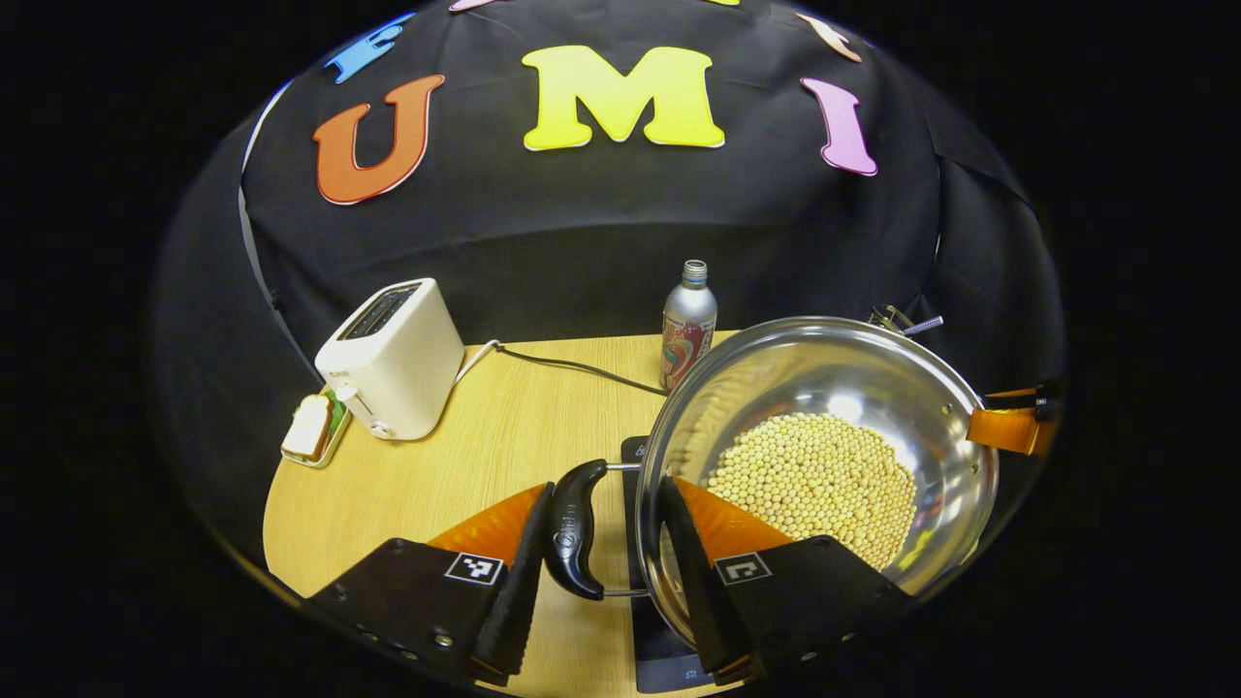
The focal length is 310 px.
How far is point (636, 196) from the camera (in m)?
0.460
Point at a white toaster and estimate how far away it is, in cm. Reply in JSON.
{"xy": [390, 355], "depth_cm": 27.0}
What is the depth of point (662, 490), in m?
0.133
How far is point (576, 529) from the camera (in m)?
0.108
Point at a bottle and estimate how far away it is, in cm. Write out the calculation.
Location: (691, 299)
Edge pixels: (663, 324), (714, 326)
Apparent size = √((714 - 663)² + (326 - 324)²) = 51 px
True size ≈ 5.4 cm
Depth = focal length × true size / apparent size = 310 × 5.4 / 51 = 32.8 cm
